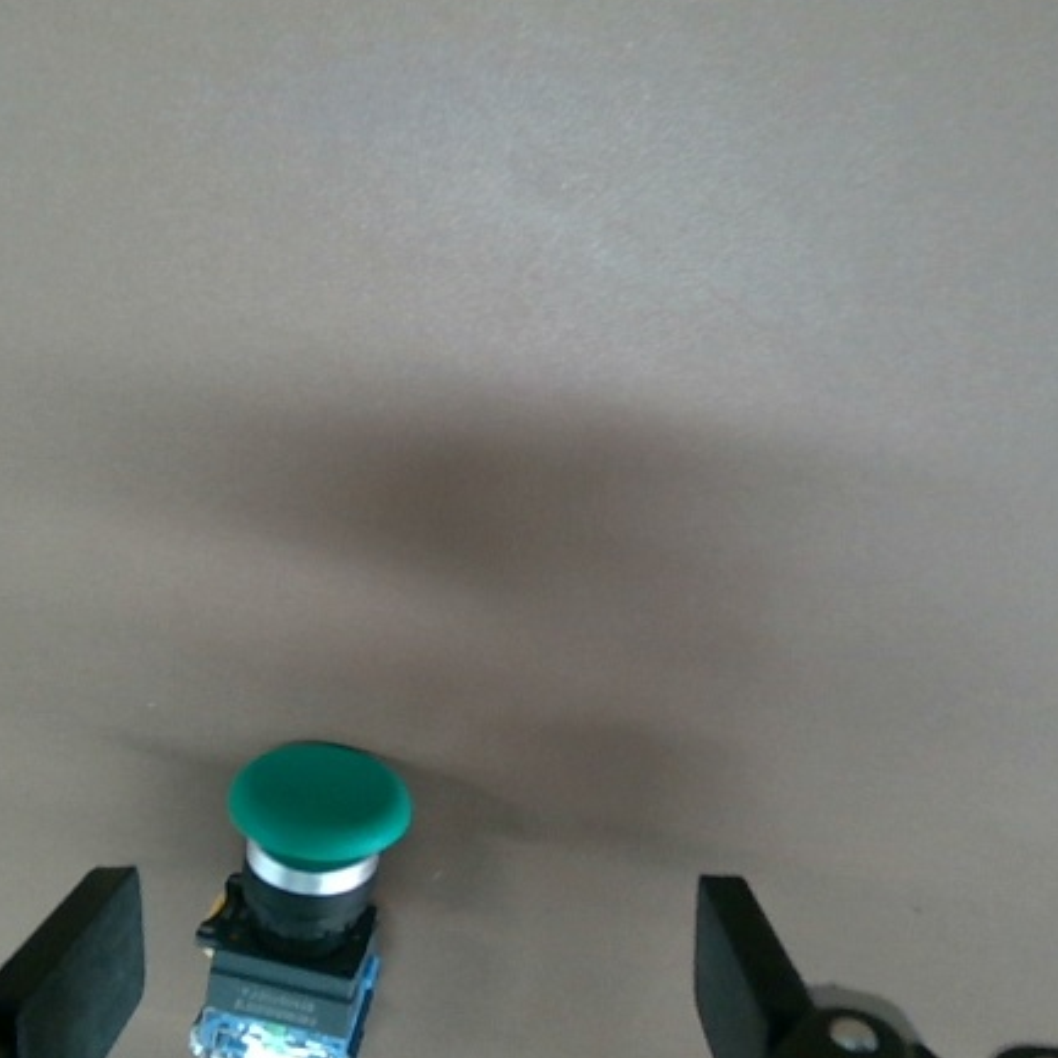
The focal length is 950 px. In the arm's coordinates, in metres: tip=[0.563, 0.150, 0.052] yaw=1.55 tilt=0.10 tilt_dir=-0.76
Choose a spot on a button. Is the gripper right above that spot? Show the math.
Button: at (313, 844)
Spot straight below the gripper: (457, 764)
Error right in the image ≈ -0.027 m
Error up in the image ≈ -0.004 m
Image right, in the arm's axes = (cos(yaw), sin(yaw)) = (cos(1.55), sin(1.55)) = (0.021, 1.000)
Image up, in the arm's axes = (-sin(yaw), cos(yaw)) = (-1.000, 0.021)
Move = error right * image right + error up * image up = -0.027 * (0.021, 1.000) + (-0.004) * (-1.000, 0.021) = (0.003, -0.027) m
Goal = tip + move = (0.563, 0.150) + (0.003, -0.027) = (0.566, 0.123) m
Length of the move = sqrt(0.003^2 + (-0.027)^2) = 0.027 m
Lined up (within 0.02 m)? 0.027 >= 0.02, so no
